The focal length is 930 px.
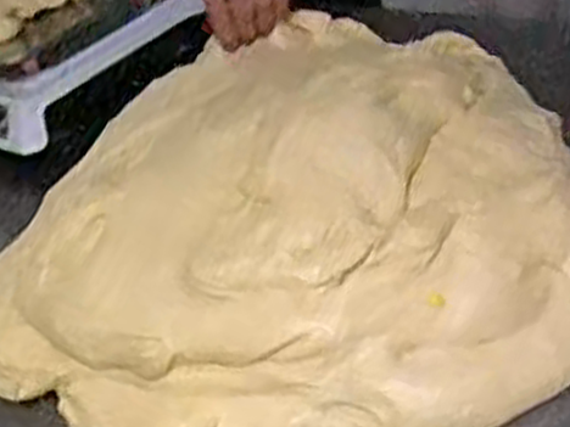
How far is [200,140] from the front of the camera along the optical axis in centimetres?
70.5

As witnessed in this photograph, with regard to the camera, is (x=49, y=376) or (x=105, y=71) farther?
(x=105, y=71)

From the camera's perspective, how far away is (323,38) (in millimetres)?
858

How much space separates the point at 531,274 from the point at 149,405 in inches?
9.88

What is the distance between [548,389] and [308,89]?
0.890 ft

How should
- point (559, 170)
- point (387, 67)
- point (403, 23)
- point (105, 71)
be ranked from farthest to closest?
point (105, 71)
point (403, 23)
point (387, 67)
point (559, 170)

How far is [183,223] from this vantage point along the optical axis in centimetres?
62.6

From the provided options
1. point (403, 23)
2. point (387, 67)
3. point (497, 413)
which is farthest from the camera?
point (403, 23)

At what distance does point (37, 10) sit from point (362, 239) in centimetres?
66.7

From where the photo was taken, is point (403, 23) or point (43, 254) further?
point (403, 23)

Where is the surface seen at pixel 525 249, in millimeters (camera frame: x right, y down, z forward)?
(151, 23, 574)

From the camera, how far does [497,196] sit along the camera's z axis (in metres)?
0.597

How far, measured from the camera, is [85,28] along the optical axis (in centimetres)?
112.9

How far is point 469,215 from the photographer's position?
0.581 m

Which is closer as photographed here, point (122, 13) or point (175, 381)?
point (175, 381)

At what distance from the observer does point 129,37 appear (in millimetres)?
1021

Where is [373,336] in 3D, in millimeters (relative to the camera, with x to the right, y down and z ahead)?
(53, 74, 561)

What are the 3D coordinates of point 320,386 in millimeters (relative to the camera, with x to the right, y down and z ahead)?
(22, 102, 560)

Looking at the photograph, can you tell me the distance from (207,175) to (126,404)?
160mm

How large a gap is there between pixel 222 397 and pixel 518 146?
26.3 centimetres

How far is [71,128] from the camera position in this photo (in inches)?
39.33

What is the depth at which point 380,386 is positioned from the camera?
1.827ft

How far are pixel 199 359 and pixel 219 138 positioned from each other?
0.182 meters
